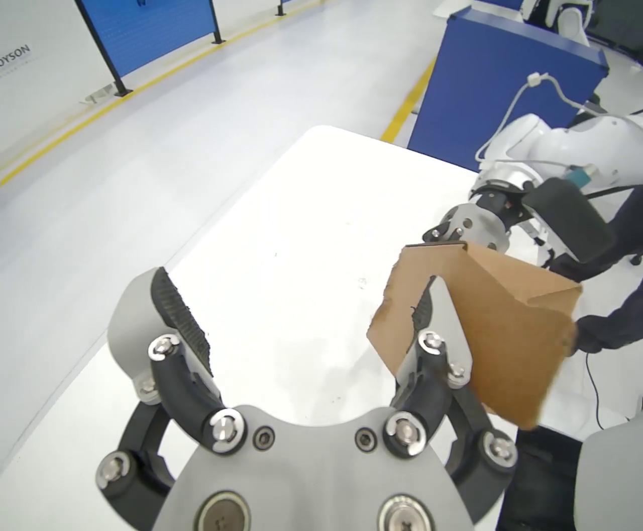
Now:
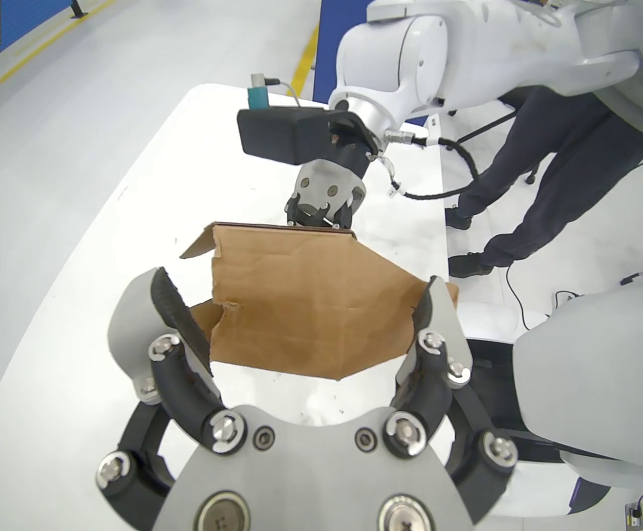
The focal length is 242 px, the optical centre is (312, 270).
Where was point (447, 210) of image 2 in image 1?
hidden
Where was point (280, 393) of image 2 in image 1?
[337, 416]
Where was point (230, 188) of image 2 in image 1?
[329, 219]
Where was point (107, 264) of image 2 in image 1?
[220, 262]
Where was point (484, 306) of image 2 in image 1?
[558, 392]
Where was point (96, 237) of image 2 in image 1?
[216, 238]
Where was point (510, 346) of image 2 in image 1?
[579, 443]
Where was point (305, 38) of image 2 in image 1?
[411, 83]
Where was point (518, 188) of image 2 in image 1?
[621, 268]
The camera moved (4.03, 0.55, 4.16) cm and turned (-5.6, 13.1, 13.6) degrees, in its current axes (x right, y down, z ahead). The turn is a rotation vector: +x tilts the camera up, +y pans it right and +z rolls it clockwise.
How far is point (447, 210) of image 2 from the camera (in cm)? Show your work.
In image 1: hidden, so can't triangulate
Estimated depth ≈ 126.9 cm
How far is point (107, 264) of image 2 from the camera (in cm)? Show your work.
In image 1: (220, 262)
Lens distortion: too large to triangulate
Estimated depth ≈ 35.0 cm
